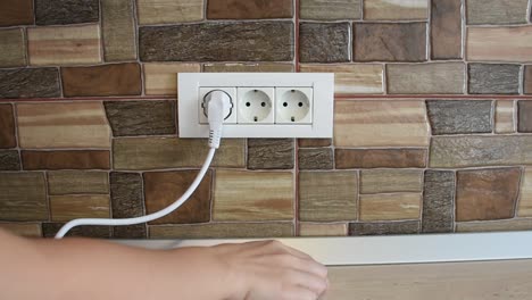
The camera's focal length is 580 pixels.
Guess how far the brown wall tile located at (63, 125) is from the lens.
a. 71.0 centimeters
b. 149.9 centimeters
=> a
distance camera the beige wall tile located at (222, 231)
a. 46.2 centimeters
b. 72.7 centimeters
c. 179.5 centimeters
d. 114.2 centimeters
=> b
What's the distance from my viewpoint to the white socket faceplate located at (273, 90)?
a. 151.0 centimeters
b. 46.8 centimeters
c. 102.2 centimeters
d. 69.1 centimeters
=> d
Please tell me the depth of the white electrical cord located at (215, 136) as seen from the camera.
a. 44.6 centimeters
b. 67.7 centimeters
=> b
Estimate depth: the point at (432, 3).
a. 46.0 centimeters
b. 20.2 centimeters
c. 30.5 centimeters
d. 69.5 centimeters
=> d
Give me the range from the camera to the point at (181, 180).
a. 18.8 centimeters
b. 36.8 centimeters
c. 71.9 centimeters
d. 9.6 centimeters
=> c
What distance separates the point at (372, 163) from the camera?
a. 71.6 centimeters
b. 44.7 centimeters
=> a
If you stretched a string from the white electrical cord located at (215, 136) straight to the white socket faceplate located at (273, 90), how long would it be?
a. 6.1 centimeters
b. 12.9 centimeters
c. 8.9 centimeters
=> c
